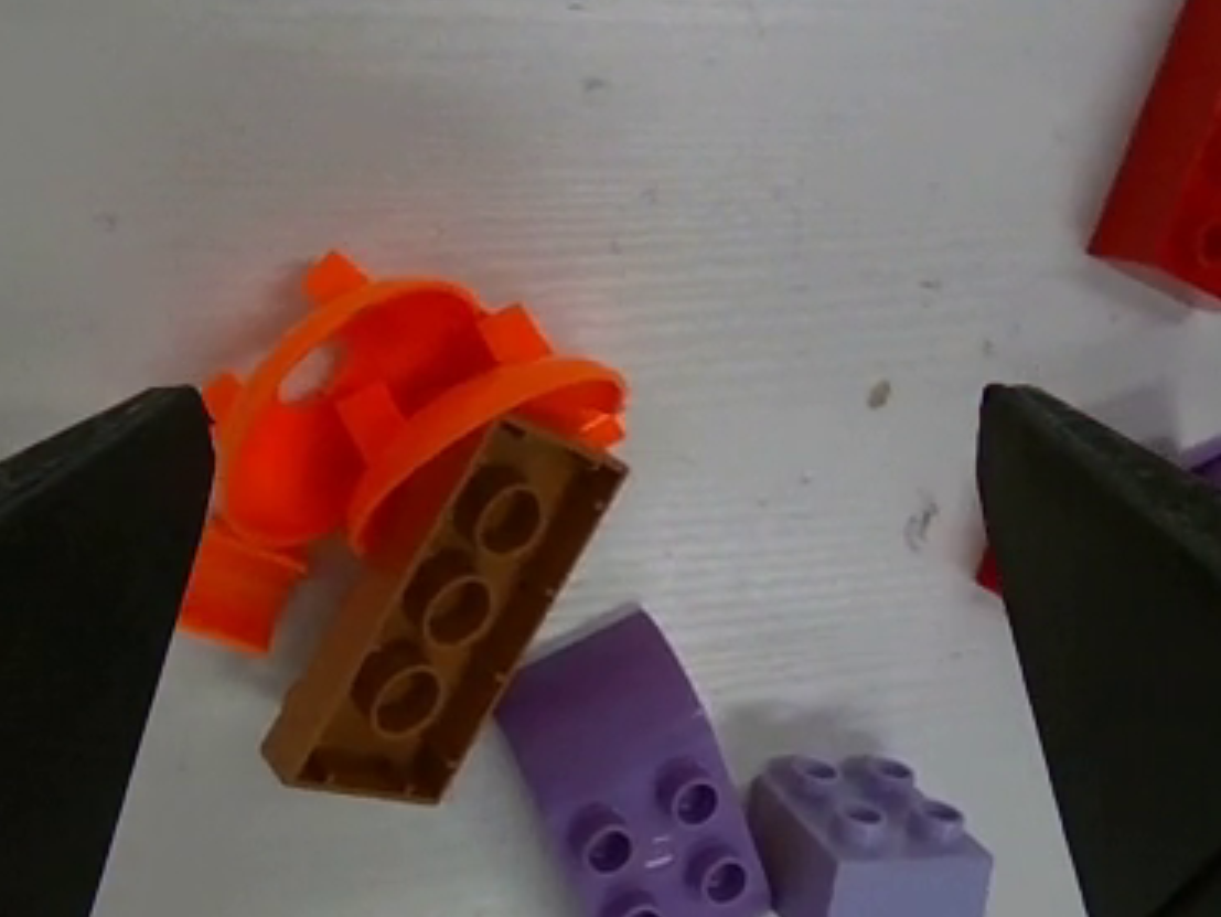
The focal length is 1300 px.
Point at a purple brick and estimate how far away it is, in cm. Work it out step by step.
Pixel: (607, 726)
Edge pixels: (546, 839), (727, 766)
Apparent size = √((727 − 546)² + (839 − 766)²) = 195 px
Physical size ≈ 3.2 cm
Distance = focal length × physical size / apparent size = 1300 × 3.2 / 195 = 21.3 cm
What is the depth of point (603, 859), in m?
0.209
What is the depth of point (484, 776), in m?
0.221
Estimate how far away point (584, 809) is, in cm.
20.8
